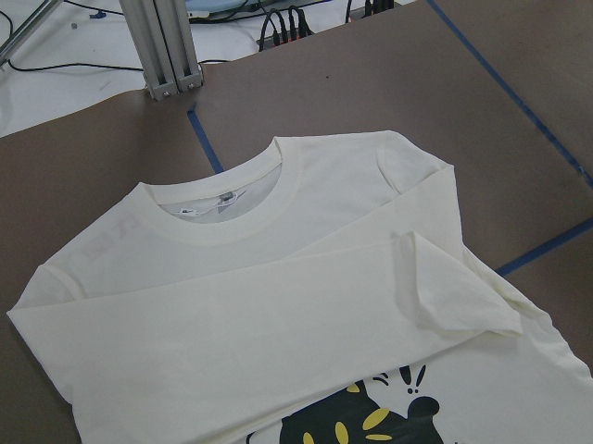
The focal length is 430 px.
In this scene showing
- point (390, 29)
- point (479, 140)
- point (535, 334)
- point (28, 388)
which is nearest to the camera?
point (28, 388)

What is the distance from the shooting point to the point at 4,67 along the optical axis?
2.264 ft

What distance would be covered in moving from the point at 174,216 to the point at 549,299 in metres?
0.410

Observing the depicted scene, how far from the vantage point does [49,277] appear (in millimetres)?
436

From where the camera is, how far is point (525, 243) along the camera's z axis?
1.572ft

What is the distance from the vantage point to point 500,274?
0.463m

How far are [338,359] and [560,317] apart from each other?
0.236m

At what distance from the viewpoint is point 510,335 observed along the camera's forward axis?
1.407ft

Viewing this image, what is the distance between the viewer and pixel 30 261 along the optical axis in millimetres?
445

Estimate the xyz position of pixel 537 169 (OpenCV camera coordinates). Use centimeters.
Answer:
(29.3, -6.7, 52.3)

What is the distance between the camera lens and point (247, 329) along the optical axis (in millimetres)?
422

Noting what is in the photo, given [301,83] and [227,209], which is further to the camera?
[301,83]

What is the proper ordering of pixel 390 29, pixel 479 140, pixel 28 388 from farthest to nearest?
pixel 390 29
pixel 479 140
pixel 28 388

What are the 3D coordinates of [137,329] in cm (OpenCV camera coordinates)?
(-15.4, 10.2, 41.8)

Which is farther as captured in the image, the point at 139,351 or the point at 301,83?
the point at 301,83

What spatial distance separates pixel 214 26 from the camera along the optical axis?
0.749 metres

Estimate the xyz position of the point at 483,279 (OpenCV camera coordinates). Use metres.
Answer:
(0.197, 0.059, 0.455)

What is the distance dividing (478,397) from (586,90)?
1.478 ft

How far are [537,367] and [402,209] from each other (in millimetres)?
207

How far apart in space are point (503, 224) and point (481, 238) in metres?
0.034

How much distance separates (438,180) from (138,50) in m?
0.366

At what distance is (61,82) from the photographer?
684 mm
